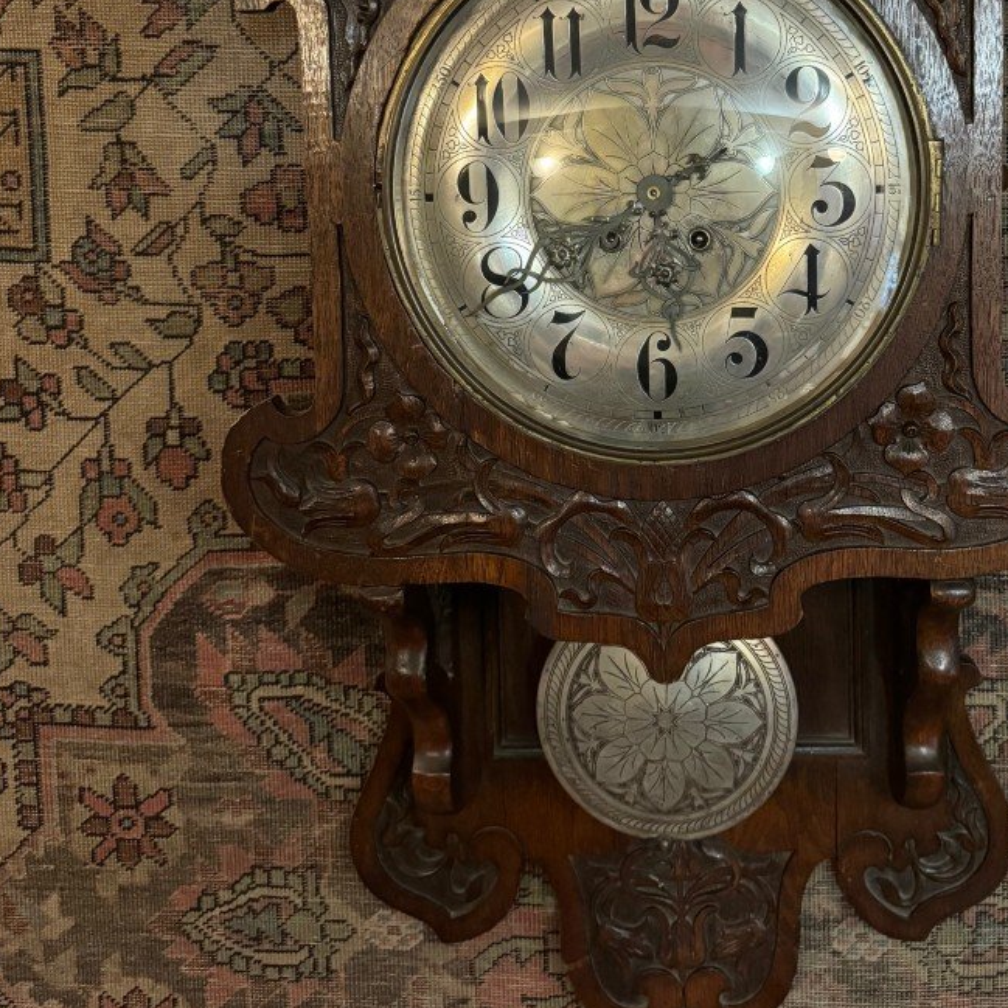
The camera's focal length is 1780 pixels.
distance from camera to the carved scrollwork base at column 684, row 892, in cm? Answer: 88.8
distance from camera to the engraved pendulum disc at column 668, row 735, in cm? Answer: 85.1
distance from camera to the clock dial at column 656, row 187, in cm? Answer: 77.6
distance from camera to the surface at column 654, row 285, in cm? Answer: 77.7
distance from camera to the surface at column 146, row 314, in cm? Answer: 91.5
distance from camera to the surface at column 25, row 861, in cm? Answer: 92.6
